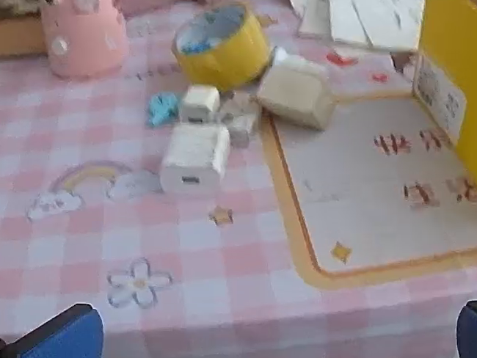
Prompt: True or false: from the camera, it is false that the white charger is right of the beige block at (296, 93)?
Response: True

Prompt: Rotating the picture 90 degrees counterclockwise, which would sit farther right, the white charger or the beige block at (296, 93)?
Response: The white charger

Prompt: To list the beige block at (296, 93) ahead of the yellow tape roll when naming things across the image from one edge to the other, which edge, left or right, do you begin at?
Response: Right

